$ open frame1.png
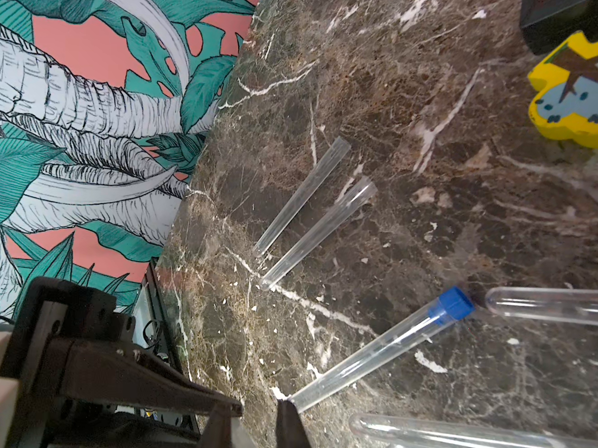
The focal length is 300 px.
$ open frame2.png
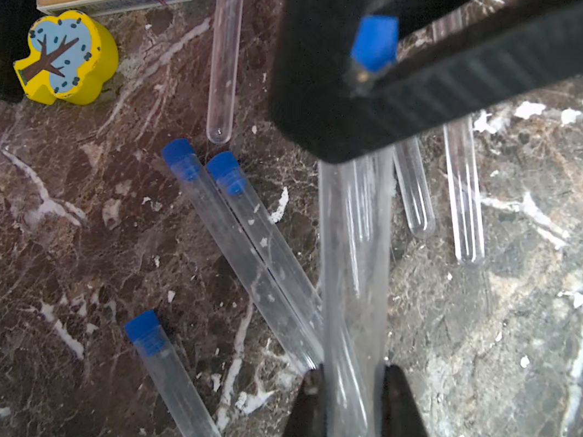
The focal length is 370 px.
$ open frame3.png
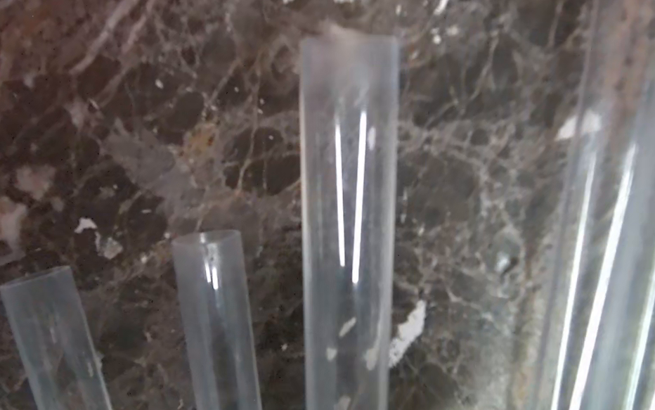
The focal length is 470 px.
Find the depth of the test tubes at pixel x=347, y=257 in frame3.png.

109 millimeters

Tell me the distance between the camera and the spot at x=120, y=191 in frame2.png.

237 millimeters

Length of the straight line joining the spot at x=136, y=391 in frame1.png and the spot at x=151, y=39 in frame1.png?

610 millimeters

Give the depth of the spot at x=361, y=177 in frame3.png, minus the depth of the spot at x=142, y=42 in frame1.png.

-430 millimeters

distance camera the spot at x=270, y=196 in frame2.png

213 millimeters

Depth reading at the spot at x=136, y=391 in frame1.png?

118 millimeters

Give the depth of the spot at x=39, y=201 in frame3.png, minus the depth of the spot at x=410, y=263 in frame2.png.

-74 millimeters

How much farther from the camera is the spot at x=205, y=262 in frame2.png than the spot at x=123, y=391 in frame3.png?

101 millimeters

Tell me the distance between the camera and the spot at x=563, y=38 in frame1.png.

191 millimeters

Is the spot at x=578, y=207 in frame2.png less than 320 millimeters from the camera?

Yes

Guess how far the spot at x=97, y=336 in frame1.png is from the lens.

143 millimeters

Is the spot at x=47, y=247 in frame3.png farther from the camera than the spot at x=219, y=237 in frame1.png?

No

